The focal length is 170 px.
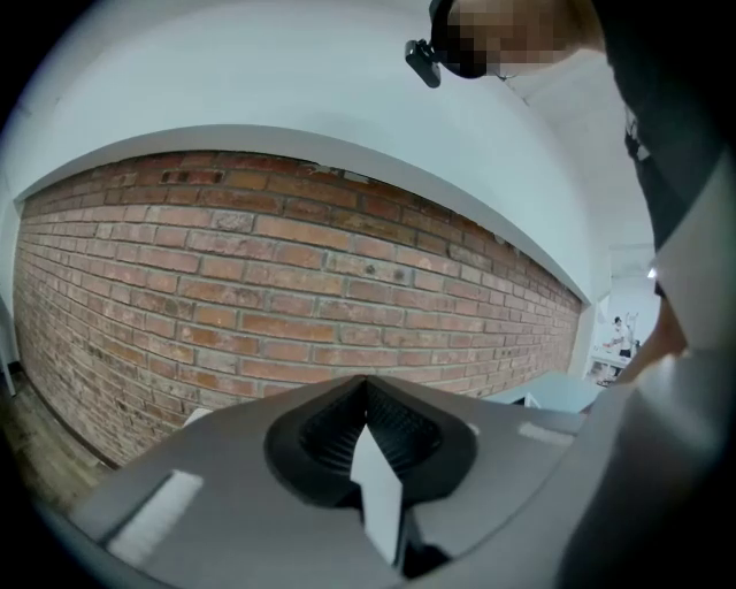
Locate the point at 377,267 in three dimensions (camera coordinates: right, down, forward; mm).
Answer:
(31, -70, 449)

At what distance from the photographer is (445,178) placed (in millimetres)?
338

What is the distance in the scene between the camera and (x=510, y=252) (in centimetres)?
62.1

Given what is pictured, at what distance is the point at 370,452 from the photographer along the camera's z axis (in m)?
0.34

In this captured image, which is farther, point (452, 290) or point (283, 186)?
point (452, 290)

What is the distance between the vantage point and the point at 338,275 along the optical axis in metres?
0.42

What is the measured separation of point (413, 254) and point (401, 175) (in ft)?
0.70

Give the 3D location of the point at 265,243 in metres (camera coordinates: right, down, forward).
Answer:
(-0.238, -0.119, 0.366)

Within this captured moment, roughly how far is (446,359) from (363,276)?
398 millimetres

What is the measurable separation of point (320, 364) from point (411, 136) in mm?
593

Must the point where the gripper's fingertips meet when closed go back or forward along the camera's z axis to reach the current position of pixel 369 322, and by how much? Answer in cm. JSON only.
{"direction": "forward", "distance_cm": 34.0}

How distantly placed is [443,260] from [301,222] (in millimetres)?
421

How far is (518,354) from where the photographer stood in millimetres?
695

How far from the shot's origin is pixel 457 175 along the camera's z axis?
348 millimetres

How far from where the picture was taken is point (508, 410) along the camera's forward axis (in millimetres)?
49

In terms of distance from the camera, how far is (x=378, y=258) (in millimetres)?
448

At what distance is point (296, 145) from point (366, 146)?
0.494 feet

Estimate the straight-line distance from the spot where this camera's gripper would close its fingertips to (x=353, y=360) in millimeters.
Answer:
356

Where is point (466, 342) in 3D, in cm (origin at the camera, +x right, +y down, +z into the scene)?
(36.1, 17.4, 56.1)

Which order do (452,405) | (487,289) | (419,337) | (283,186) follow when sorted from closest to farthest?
(452,405), (283,186), (419,337), (487,289)

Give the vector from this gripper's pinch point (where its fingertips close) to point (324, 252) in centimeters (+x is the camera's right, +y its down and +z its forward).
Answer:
(-10.8, -15.4, 29.8)

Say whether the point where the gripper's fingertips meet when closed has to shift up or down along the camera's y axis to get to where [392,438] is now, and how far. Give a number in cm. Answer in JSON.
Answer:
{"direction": "down", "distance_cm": 2.4}

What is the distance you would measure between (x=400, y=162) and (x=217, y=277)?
1.602 feet

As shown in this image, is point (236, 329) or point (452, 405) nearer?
point (452, 405)

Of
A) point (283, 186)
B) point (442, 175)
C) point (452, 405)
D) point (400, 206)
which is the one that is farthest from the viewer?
point (400, 206)

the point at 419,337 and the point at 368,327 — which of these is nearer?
the point at 368,327

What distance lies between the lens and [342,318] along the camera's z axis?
42.8cm
